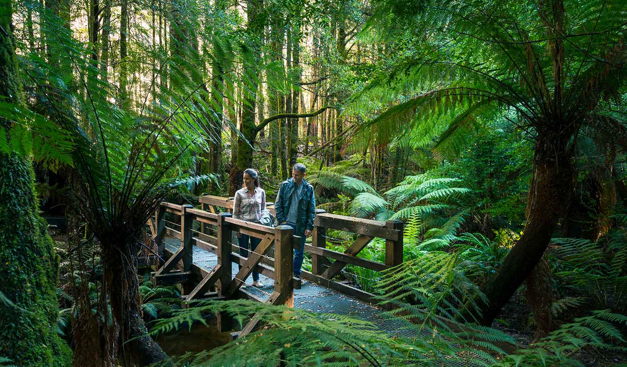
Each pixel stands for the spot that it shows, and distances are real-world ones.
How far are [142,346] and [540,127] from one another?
12.4 feet

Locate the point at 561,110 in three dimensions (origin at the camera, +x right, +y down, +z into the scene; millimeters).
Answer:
(1952, -577, 3037)

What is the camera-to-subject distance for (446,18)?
3247 mm

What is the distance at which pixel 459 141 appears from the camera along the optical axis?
4.40 meters

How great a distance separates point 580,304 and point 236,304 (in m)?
4.47

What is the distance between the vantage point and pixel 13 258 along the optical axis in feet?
6.72

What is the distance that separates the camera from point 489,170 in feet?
26.9

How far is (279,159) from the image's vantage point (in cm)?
1557

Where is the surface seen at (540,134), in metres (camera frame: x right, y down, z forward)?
(1.86, -0.40, 3.18)

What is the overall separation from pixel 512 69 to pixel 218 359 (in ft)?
10.8

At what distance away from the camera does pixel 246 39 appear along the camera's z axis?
485 cm

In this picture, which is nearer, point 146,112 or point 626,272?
point 146,112

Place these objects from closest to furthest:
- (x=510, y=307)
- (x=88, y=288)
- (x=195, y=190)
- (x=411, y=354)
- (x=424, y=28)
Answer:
(x=411, y=354)
(x=88, y=288)
(x=424, y=28)
(x=510, y=307)
(x=195, y=190)

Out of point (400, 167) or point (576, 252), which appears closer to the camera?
point (576, 252)

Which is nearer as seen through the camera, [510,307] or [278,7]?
[278,7]

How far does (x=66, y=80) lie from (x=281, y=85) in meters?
1.36

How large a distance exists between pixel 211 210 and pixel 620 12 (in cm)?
716

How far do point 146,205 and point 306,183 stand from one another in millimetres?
2844

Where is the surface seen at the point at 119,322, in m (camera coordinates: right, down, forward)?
(-1.36, 0.98, 2.71)

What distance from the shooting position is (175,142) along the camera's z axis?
295 cm

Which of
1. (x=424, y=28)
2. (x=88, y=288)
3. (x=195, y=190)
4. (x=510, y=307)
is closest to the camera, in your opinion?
(x=88, y=288)

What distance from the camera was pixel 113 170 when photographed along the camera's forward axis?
2.71m

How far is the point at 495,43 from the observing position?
3302 millimetres
